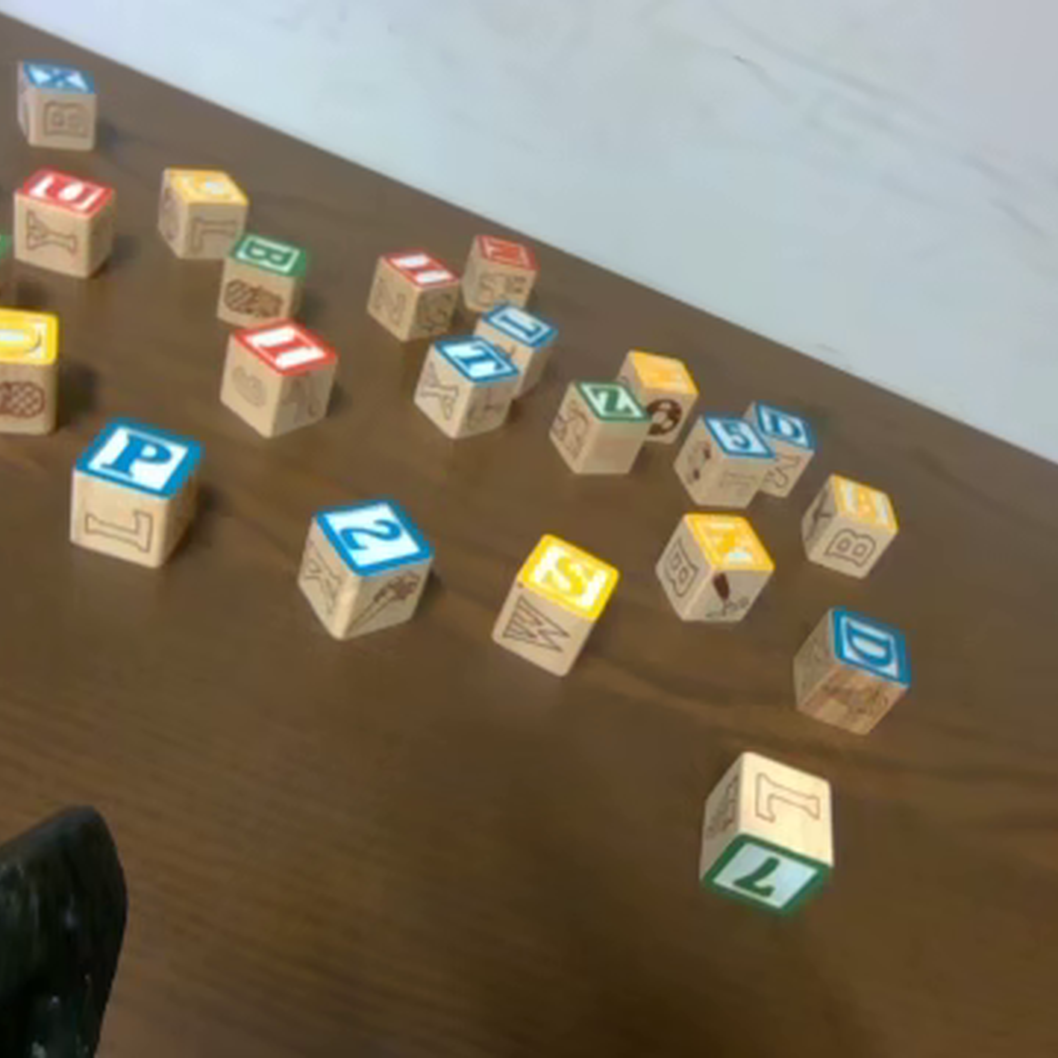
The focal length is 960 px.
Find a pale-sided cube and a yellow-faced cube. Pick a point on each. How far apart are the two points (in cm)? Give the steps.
Pale-sided cube: at (368, 548), depth ≈ 29.9 cm
Yellow-faced cube: at (565, 583), depth ≈ 31.9 cm
Offset across the image ≈ 6.2 cm
Depth offset = 31.9 - 29.9 = 2.0 cm
Straight-line distance = √(offset across the image² + depth offset²) = √(6.2² + 2.0²) = 6.5 cm
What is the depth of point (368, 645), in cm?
31.2
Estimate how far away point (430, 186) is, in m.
0.594
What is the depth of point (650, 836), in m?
0.295
